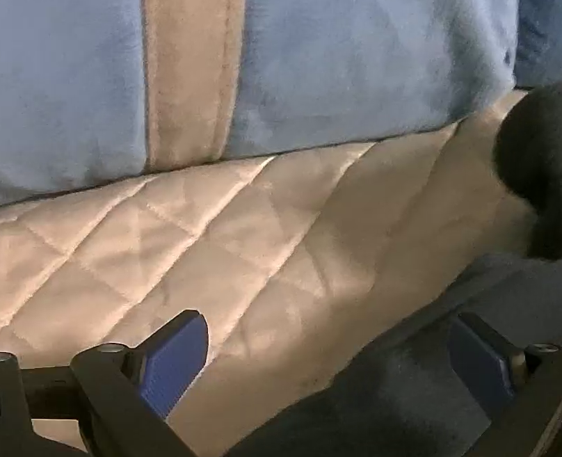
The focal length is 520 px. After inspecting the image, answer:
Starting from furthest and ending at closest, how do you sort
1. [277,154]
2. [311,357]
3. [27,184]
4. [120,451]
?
[277,154] → [27,184] → [311,357] → [120,451]

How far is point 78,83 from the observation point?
241 mm

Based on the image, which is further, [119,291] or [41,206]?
[41,206]

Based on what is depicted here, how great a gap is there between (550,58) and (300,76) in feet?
0.655

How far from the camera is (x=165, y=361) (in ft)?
0.366

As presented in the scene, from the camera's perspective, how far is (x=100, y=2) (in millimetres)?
223

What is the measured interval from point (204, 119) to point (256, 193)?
5.0cm

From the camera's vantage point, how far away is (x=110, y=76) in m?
0.244

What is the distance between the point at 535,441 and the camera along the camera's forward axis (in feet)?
0.211

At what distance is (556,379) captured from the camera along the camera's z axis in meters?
0.081

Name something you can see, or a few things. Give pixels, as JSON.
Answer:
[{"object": "quilted sofa seat", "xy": [91, 268]}]

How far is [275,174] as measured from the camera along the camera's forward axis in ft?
0.952

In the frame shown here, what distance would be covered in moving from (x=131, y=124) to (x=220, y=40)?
6.4 cm

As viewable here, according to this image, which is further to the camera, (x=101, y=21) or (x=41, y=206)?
(x=41, y=206)

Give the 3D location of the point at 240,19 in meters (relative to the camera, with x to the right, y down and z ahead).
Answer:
(-0.023, -0.107, 0.250)

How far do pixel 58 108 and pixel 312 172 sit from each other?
0.145 meters

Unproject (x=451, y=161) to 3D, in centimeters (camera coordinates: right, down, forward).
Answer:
(10.3, -4.0, 30.0)

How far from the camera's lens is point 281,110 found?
11.28 inches
